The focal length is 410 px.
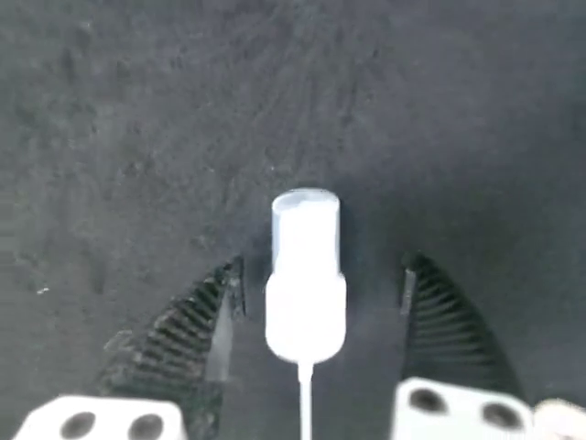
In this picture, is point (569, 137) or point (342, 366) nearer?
point (569, 137)

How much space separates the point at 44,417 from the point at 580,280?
0.140m

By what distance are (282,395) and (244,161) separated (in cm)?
8.9

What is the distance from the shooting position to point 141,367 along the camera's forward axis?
0.089 meters

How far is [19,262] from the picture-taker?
0.130m

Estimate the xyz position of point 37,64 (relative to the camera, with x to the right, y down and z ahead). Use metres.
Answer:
(-0.062, -0.037, 0.103)

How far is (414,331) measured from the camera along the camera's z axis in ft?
0.317

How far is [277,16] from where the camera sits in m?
0.096

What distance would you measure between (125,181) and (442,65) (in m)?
0.088

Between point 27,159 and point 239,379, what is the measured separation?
9.7cm

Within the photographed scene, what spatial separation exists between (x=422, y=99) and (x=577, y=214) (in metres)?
0.055

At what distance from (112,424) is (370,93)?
0.294 ft

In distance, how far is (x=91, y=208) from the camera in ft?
0.395

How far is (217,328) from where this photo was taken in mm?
102

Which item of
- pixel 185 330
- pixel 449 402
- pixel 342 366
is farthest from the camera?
pixel 342 366

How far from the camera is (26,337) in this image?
0.472ft

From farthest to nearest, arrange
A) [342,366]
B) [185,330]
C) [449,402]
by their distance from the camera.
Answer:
[342,366]
[185,330]
[449,402]

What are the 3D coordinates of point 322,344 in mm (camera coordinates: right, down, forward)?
(10, 36, 114)

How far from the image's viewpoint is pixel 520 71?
0.325 feet

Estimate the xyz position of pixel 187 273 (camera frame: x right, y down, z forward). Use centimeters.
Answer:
(-3.1, 1.9, 12.9)

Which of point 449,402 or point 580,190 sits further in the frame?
point 580,190

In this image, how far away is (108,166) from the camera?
0.376 ft
